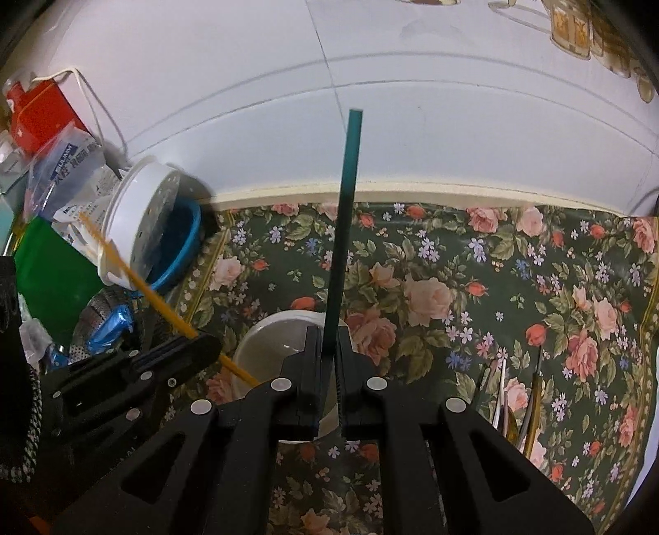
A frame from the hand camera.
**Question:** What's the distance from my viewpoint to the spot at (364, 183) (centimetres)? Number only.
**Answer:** 30.1

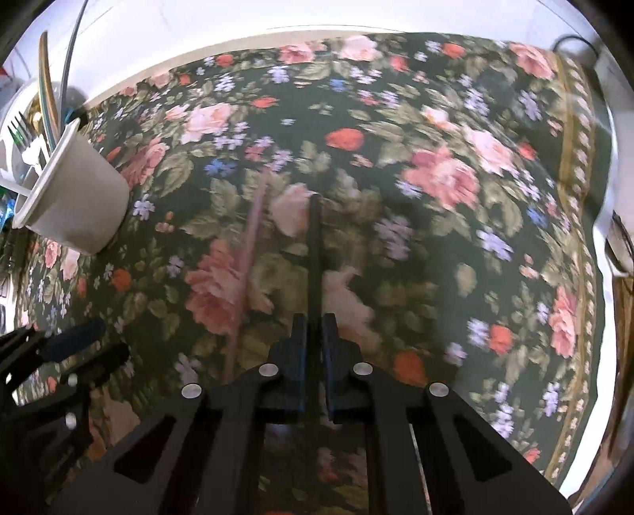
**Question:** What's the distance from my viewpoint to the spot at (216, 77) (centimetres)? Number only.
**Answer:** 21.4

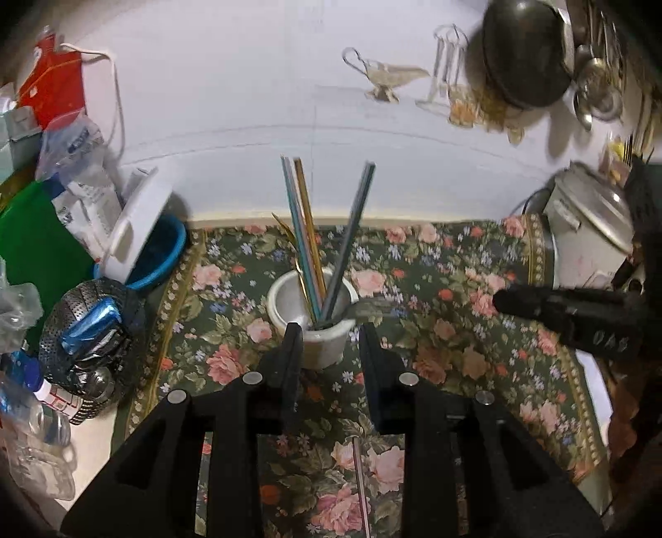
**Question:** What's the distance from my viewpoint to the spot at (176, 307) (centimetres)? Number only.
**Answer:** 33.1

